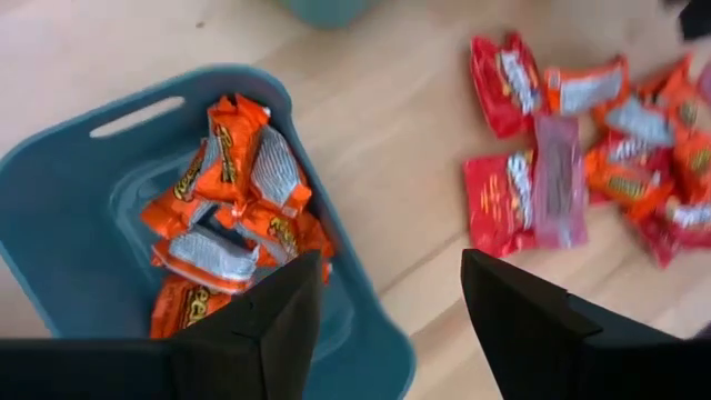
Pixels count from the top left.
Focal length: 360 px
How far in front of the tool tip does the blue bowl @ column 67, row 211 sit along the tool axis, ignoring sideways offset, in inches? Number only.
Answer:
3.3
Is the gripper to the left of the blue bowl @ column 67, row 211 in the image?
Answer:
No.
